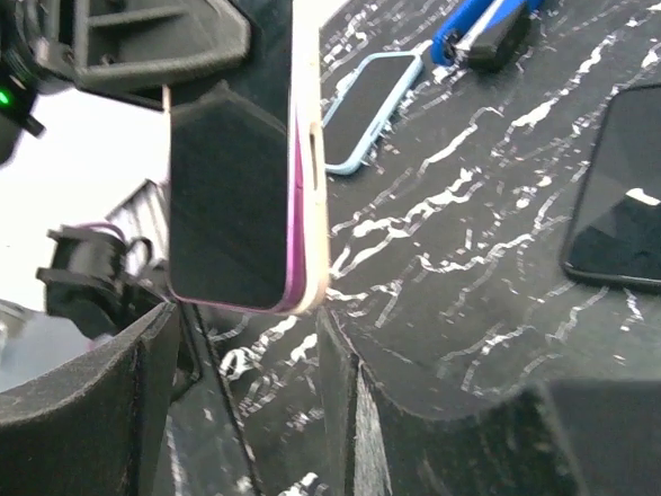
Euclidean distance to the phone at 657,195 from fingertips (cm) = 28.3
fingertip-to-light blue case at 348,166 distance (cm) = 35.4
